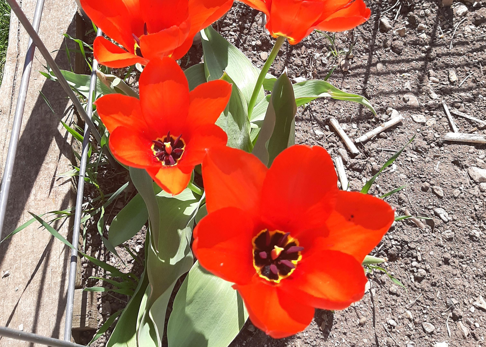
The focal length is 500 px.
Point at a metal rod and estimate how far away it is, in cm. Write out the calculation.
Location: (78, 208)
Edge pixels: (66, 339), (98, 28)
Size in the image = √((98 - 66)² + (339 - 28)²) = 313 px
Real size ≈ 25.7 cm
Depth = focal length × real size / size in the image = 500 × 25.7 / 313 = 41.1 cm
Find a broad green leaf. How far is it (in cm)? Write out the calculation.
Location: (167, 261)
Edge pixels: (146, 345), (186, 188)
Size in the image = √((186 - 146)² + (345 - 188)²) = 162 px
Real size ≈ 11.7 cm
Depth = focal length × real size / size in the image = 500 × 11.7 / 162 = 36.1 cm
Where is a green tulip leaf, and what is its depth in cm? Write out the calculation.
Location: (277, 122)
Edge pixels: (267, 165), (287, 76)
Size in the image = √((287 - 267)² + (165 - 76)²) = 91 px
Real size ≈ 6.4 cm
Depth = focal length × real size / size in the image = 500 × 6.4 / 91 = 35.2 cm
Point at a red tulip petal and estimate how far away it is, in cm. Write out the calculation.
Location: (299, 191)
Edge pixels: (288, 232), (311, 147)
Size in the image = √((311 - 288)² + (232 - 147)²) = 88 px
Real size ≈ 4.9 cm
Depth = focal length × real size / size in the image = 500 × 4.9 / 88 = 27.8 cm
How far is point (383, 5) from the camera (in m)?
0.632
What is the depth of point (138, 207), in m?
0.426
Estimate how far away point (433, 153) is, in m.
0.568
